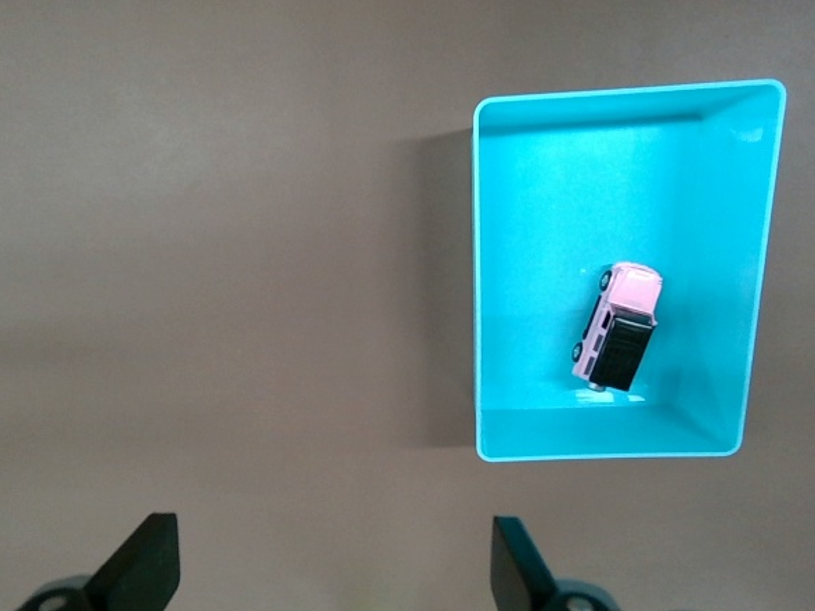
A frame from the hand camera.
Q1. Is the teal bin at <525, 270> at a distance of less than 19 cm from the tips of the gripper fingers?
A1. Nope.

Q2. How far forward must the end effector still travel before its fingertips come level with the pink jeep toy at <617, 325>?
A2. Approx. 32 cm.

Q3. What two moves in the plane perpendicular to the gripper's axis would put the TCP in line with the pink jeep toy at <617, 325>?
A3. Right: 23 cm; up: 3 cm.

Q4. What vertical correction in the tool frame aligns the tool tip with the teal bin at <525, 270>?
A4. Up: 8 cm.

